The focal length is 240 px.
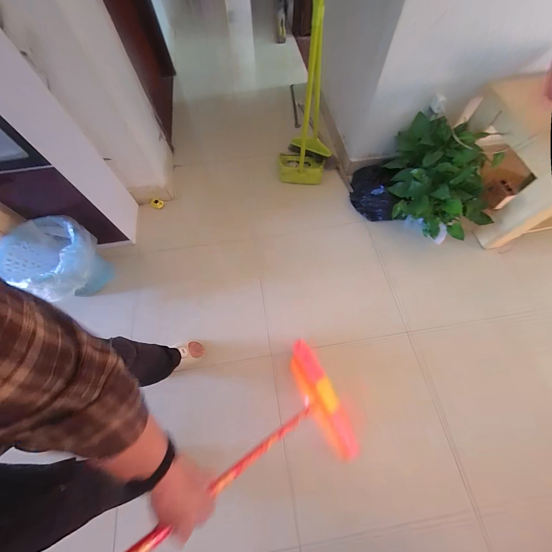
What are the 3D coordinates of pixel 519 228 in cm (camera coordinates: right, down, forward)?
(107.9, -21.2, 107.4)

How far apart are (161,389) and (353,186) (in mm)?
1311

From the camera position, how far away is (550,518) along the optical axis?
81.8 cm

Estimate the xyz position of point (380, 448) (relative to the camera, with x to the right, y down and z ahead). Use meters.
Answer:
(0.409, 0.676, 0.963)

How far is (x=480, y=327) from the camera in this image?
1.062 meters

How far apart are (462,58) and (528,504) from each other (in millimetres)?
1721

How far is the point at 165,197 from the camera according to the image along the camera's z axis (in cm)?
127.8

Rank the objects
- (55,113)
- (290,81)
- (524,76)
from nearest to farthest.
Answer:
(55,113) < (524,76) < (290,81)

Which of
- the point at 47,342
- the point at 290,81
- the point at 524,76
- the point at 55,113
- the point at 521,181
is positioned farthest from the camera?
the point at 290,81

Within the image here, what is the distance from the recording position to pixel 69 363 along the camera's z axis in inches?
8.61

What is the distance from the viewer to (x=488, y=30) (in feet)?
3.070

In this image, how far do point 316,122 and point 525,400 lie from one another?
167.0 centimetres

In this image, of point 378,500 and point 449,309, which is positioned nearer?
point 378,500

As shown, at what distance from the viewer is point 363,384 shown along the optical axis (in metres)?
1.061

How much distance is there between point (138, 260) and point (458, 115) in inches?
71.82

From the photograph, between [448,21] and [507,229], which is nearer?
[448,21]

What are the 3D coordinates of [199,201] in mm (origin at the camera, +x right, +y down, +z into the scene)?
(-439, -434, 1398)

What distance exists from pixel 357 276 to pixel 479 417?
73.1 cm

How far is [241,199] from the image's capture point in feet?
4.688

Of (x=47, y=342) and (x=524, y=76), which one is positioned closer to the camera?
(x=47, y=342)

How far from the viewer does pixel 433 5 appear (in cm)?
85.5

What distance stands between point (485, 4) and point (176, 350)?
5.609ft

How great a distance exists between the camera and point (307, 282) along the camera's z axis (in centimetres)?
123.3
